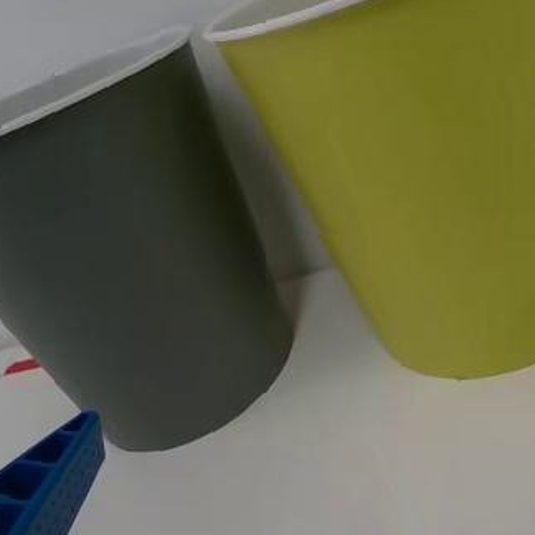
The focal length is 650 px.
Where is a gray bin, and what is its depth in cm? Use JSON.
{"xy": [114, 225], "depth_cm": 34.8}
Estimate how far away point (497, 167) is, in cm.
30.8
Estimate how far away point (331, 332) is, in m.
0.475
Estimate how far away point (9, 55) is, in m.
0.486
